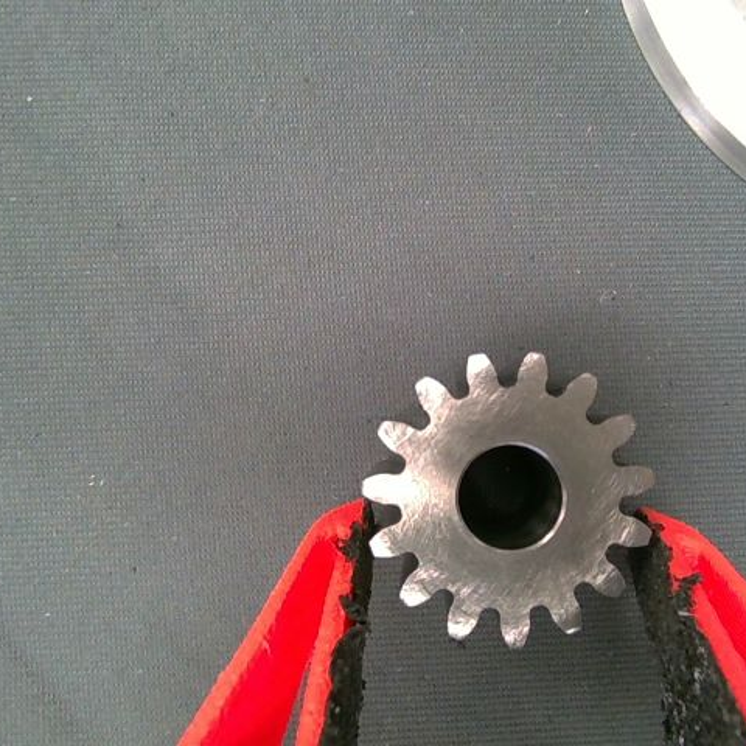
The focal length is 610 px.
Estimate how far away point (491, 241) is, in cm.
11.1
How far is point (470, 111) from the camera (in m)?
0.112
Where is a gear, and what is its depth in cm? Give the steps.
Position in the image: (510, 498)
Endpoints: (402, 599), (588, 421)
Size in pixels = √((588 − 402)² + (599 − 421)²) = 257 px
True size ≈ 4.0 cm
Depth = focal length × true size ÷ size in pixels = 610 × 4.0 ÷ 257 = 9.5 cm
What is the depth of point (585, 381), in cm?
9.5
